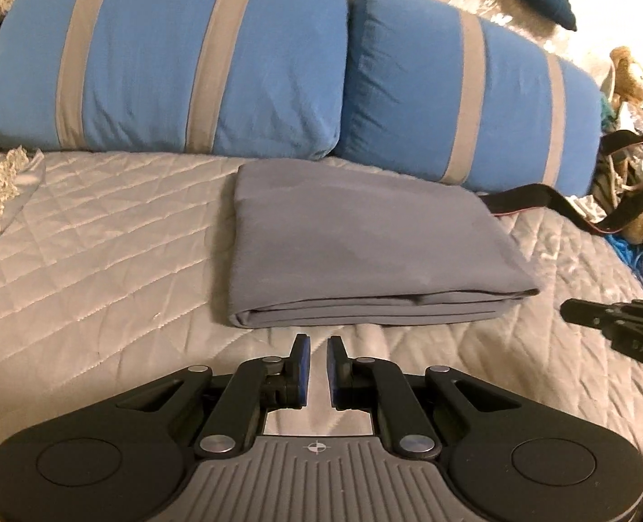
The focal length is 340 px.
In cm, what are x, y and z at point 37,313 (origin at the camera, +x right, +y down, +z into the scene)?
(-21.6, 3.9, 18.8)

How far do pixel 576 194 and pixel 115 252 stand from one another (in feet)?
2.631

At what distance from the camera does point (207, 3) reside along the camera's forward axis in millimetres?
340

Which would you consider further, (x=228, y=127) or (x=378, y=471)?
(x=228, y=127)

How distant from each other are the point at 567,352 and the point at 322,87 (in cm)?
45.0

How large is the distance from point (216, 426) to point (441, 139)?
1.715 ft

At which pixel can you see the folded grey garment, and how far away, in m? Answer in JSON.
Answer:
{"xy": [355, 251], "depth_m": 0.266}

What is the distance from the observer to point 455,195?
38.5 cm

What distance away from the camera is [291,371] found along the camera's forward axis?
0.343 feet

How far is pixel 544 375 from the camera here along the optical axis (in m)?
0.240

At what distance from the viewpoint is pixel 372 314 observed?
245 mm

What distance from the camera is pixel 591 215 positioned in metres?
0.517

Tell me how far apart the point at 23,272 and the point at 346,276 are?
283mm

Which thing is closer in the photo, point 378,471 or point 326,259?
point 378,471

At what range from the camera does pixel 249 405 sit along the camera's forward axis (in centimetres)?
7.3

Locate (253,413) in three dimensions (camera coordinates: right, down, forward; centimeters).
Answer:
(-1.5, 3.5, 7.0)

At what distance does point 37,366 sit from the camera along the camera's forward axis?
15.6 centimetres

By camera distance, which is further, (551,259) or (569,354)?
(551,259)

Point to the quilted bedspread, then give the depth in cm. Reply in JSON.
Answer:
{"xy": [92, 251], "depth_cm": 25.8}
